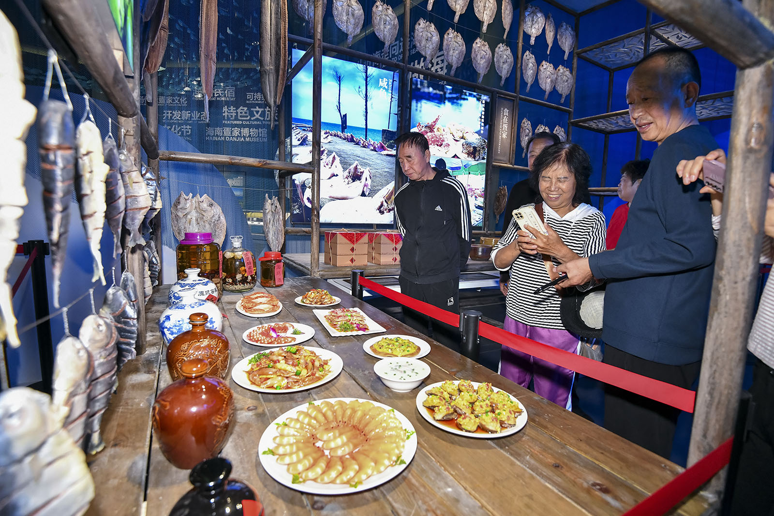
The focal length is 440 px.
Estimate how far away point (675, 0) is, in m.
0.81
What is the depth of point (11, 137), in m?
0.57
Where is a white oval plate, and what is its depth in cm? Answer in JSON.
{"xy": [332, 487], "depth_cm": 87.2}
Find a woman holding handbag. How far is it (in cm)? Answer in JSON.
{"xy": [540, 263], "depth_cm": 198.3}
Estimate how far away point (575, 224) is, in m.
1.92
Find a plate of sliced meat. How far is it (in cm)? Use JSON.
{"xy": [278, 334], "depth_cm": 166.8}
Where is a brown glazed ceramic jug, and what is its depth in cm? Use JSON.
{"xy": [193, 416], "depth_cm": 90.0}
